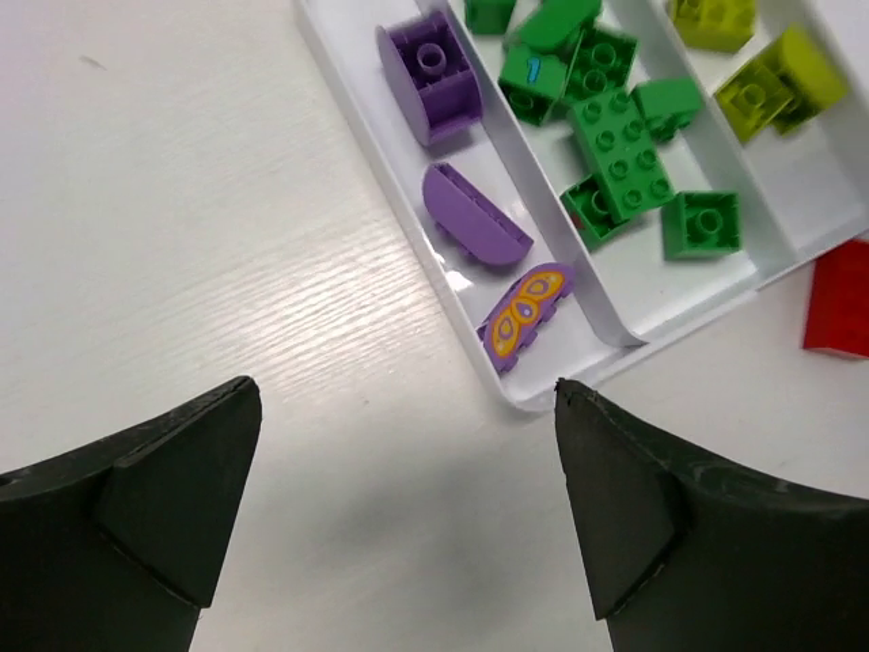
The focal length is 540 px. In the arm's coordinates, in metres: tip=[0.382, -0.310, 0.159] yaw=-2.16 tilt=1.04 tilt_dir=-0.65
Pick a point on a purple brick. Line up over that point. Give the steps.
Purple brick: at (508, 332)
Spot straight below the gripper: (392, 402)
Offset right in the image ≈ 0.054 m
Offset up in the image ≈ 0.034 m
Image right, in the arm's axes = (cos(yaw), sin(yaw)) = (cos(-2.16), sin(-2.16)) = (-0.556, -0.831)
Image up, in the arm's axes = (-sin(yaw), cos(yaw)) = (0.831, -0.556)
Move = offset right * image right + offset up * image up = 0.054 * (-0.556, -0.831) + 0.034 * (0.831, -0.556) = (-0.002, -0.064) m
New position = tip + move = (0.382, -0.310) + (-0.002, -0.064) = (0.380, -0.374) m
Distance to move = sqrt((-0.002)^2 + (-0.064)^2) = 0.064 m
Lined up before the move (within 0.02 m)? 0.064 >= 0.02, so no
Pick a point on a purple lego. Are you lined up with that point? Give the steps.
Purple lego: at (427, 68)
Spot straight below the gripper: (392, 402)
Offset right in the image ≈ 0.014 m
Offset up in the image ≈ 0.159 m
Image right, in the arm's axes = (cos(yaw), sin(yaw)) = (cos(-2.16), sin(-2.16)) = (-0.556, -0.831)
Image up, in the arm's axes = (-sin(yaw), cos(yaw)) = (0.831, -0.556)
Move = offset right * image right + offset up * image up = 0.014 * (-0.556, -0.831) + 0.159 * (0.831, -0.556) = (0.124, -0.100) m
New position = tip + move = (0.382, -0.310) + (0.124, -0.100) = (0.506, -0.410) m
Distance to move = sqrt(0.124^2 + (-0.100)^2) = 0.159 m
Lined up (within 0.02 m)? 0.159 >= 0.02, so no
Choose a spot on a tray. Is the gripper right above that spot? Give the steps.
Tray: at (634, 302)
Spot straight below the gripper: (392, 402)
Offset right in the image ≈ 0.133 m
Offset up in the image ≈ 0.055 m
Image right, in the arm's axes = (cos(yaw), sin(yaw)) = (cos(-2.16), sin(-2.16)) = (-0.556, -0.831)
Image up, in the arm's axes = (-sin(yaw), cos(yaw)) = (0.831, -0.556)
Move = offset right * image right + offset up * image up = 0.133 * (-0.556, -0.831) + 0.055 * (0.831, -0.556) = (-0.028, -0.141) m
New position = tip + move = (0.382, -0.310) + (-0.028, -0.141) = (0.354, -0.451) m
Distance to move = sqrt((-0.028)^2 + (-0.141)^2) = 0.144 m
Lined up (within 0.02 m)? 0.144 >= 0.02, so no
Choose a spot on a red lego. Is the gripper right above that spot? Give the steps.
Red lego: at (837, 325)
Spot straight below the gripper: (392, 402)
Offset right in the image ≈ 0.240 m
Offset up in the image ≈ 0.041 m
Image right, in the arm's axes = (cos(yaw), sin(yaw)) = (cos(-2.16), sin(-2.16)) = (-0.556, -0.831)
Image up, in the arm's axes = (-sin(yaw), cos(yaw)) = (0.831, -0.556)
Move = offset right * image right + offset up * image up = 0.240 * (-0.556, -0.831) + 0.041 * (0.831, -0.556) = (-0.099, -0.222) m
New position = tip + move = (0.382, -0.310) + (-0.099, -0.222) = (0.283, -0.532) m
Distance to move = sqrt((-0.099)^2 + (-0.222)^2) = 0.243 m
Lined up (within 0.02 m)? 0.243 >= 0.02, so no
